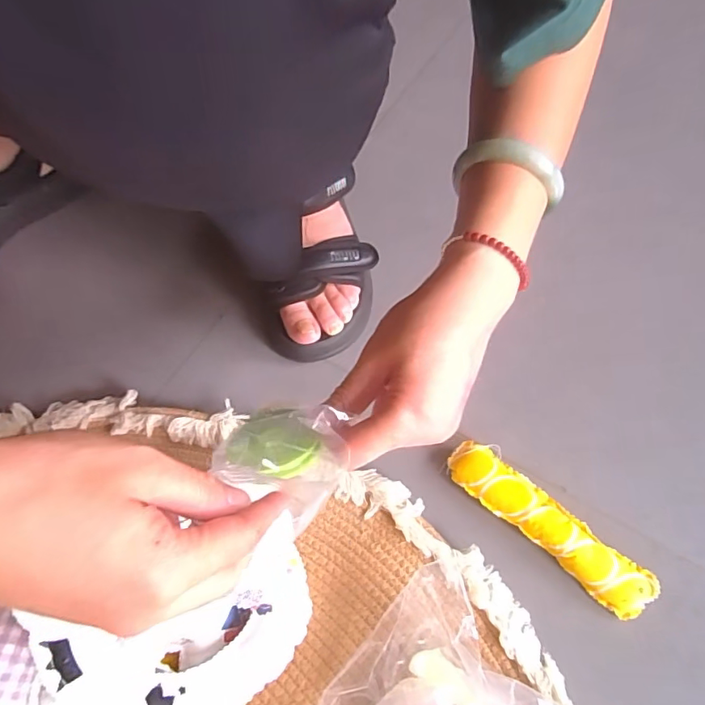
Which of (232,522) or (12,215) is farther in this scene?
(12,215)

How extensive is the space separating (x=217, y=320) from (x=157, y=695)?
1.124 feet

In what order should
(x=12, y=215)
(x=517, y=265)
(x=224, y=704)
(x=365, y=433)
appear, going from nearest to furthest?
(x=365, y=433)
(x=517, y=265)
(x=224, y=704)
(x=12, y=215)

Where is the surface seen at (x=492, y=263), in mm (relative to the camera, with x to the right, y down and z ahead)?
(80, -49, 293)

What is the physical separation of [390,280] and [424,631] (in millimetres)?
453

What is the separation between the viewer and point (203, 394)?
509 millimetres

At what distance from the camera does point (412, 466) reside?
0.455 metres

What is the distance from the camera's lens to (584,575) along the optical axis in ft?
1.304

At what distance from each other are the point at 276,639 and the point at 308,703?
0.190 ft

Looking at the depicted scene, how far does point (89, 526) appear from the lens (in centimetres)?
18.0

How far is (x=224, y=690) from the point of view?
0.345 m

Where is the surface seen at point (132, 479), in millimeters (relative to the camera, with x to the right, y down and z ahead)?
(-83, 49, 198)

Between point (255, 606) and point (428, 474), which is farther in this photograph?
point (428, 474)

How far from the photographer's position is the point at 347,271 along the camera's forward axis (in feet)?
1.673

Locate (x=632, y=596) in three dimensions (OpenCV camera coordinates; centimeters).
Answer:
(23.1, 20.0, 38.8)

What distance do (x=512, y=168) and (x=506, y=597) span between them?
0.324 m

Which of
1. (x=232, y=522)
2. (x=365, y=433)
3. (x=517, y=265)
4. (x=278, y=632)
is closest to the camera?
(x=232, y=522)

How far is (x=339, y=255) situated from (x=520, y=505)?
0.914 ft

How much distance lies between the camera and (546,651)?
383 millimetres

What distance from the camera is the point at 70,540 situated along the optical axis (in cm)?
17.6

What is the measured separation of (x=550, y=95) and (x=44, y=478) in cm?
32.9

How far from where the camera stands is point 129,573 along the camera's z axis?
0.595ft

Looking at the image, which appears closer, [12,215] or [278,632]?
[278,632]
